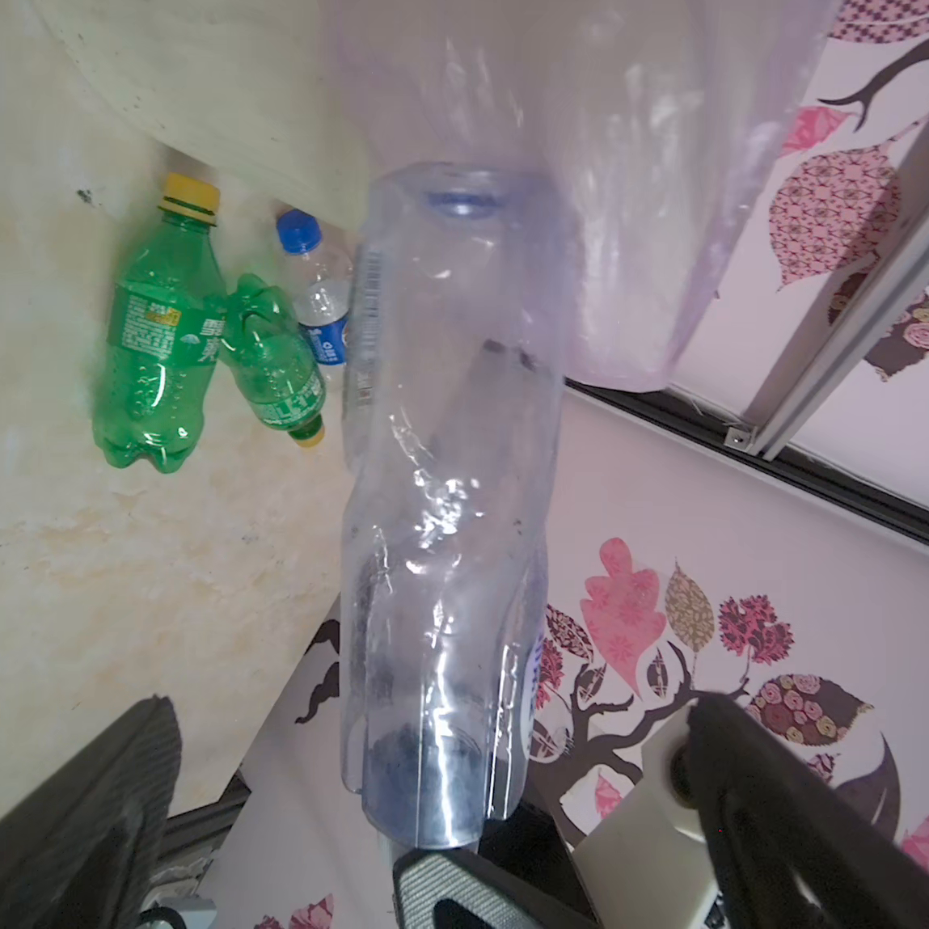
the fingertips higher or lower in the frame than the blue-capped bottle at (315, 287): lower
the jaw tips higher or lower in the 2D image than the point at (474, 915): higher
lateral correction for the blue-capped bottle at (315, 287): left
